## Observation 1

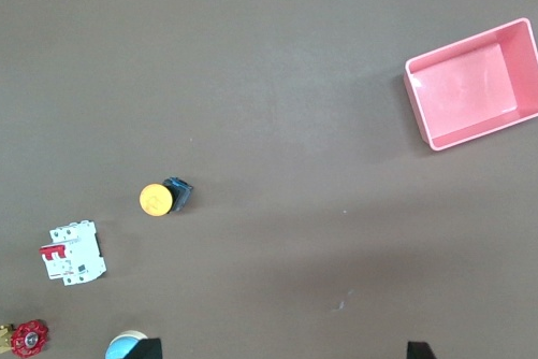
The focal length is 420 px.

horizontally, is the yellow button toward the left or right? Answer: left
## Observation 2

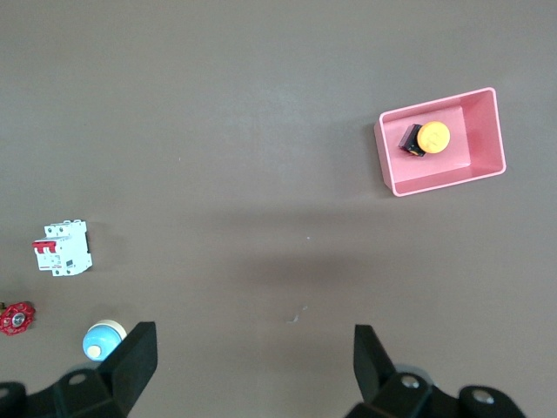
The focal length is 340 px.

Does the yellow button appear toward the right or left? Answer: right
